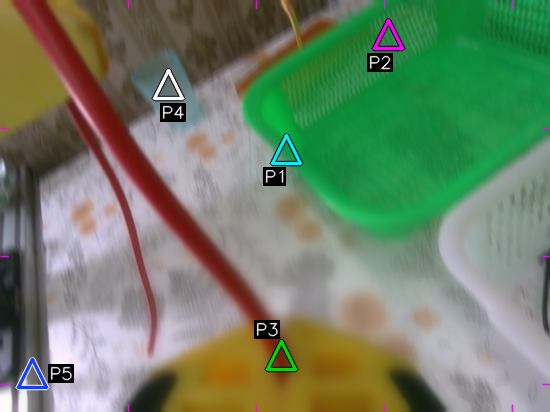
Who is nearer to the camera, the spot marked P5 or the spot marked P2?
spot marked P5
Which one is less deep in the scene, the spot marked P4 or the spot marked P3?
spot marked P3
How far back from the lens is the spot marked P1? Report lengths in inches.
12.3
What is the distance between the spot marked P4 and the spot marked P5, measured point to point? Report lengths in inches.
15.6
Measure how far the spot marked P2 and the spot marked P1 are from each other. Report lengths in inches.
9.8
